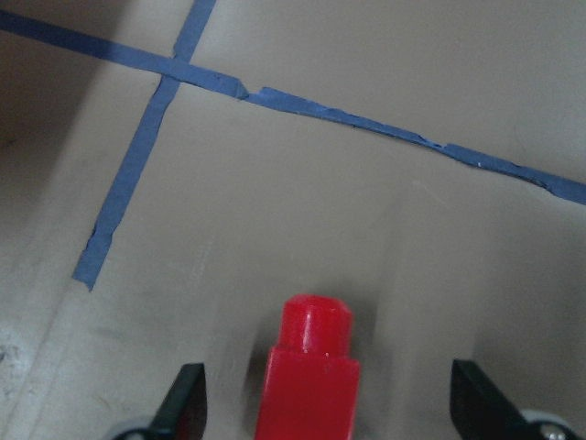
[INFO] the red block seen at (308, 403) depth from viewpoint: 138 millimeters
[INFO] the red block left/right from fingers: left by 7 millimeters
